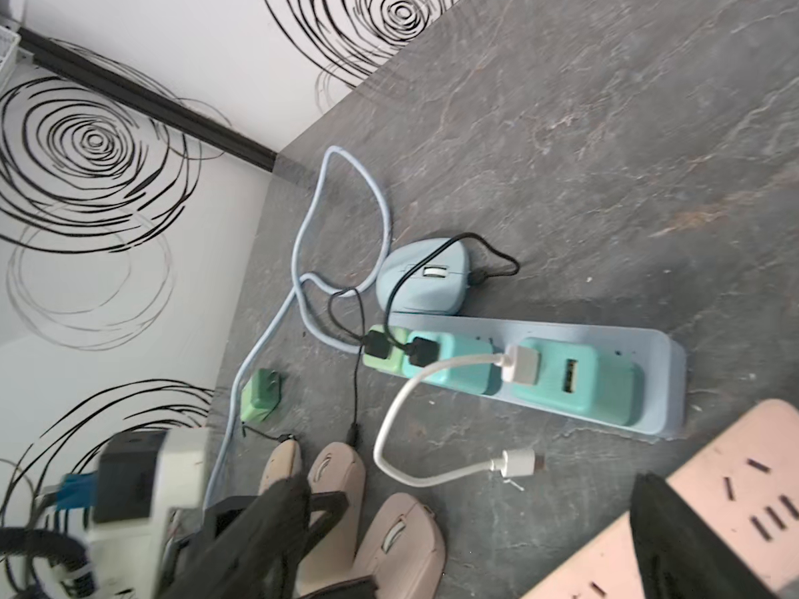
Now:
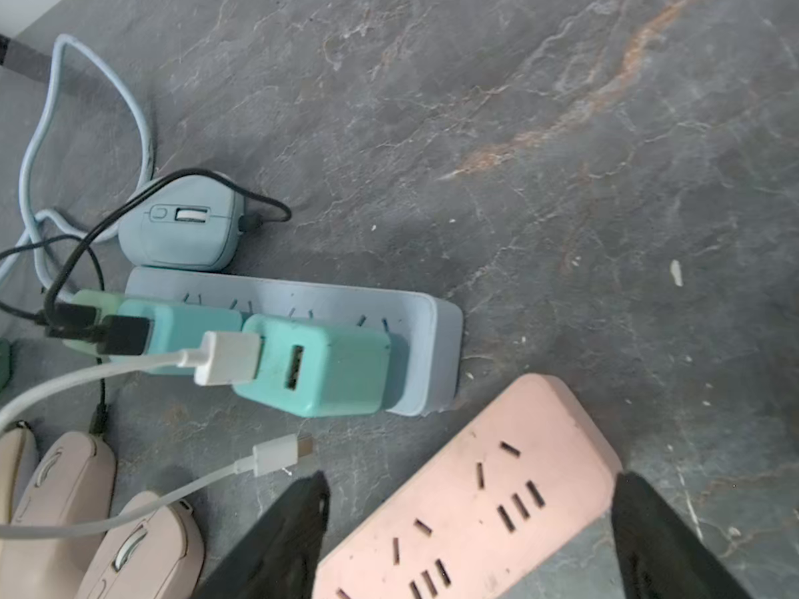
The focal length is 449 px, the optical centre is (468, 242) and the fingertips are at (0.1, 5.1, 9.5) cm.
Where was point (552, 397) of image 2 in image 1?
out of view
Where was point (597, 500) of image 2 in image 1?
out of view
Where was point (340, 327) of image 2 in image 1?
[601, 348]
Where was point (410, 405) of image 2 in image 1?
[650, 425]
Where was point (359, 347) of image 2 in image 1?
[614, 366]
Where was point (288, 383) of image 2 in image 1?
[564, 388]
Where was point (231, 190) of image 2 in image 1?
[469, 251]
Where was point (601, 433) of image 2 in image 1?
out of view
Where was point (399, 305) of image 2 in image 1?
[634, 339]
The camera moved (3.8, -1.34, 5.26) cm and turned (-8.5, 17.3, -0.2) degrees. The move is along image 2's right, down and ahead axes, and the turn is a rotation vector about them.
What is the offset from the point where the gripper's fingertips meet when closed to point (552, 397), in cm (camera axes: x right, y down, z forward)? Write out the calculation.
Match in image 1: out of view, so can't triangulate
Depth by eye ≈ 14.6 cm
Right of the camera ≈ 2.7 cm
Down from the camera ≈ 4.7 cm
Offset = (right, down, depth) - fingertips = (2.7, 4.7, 14.6) - (0.1, 5.1, 9.5) = (2.6, -0.4, 5.1) cm
Would closing now pinch that exact spot? no
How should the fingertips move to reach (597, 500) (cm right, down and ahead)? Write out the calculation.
Match in image 1: out of view, so can't triangulate
Depth by eye ≈ 13.3 cm
Right of the camera ≈ 3.8 cm
Down from the camera ≈ 7.2 cm
Offset = (right, down, depth) - fingertips = (3.8, 7.2, 13.3) - (0.1, 5.1, 9.5) = (3.7, 2.1, 3.8) cm
Would closing now pinch that exact spot? no
